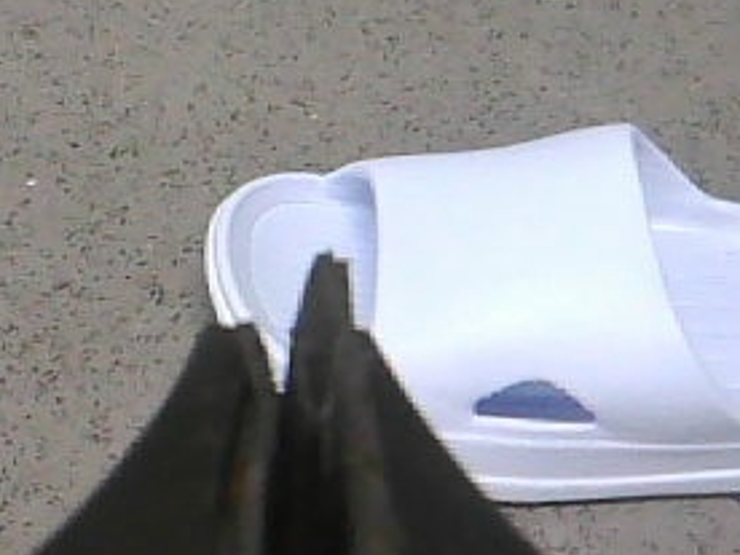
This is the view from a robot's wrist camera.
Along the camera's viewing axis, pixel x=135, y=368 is 38 centimetres out.
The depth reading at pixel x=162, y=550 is 8 centimetres.
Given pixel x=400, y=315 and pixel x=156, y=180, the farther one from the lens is pixel x=156, y=180.
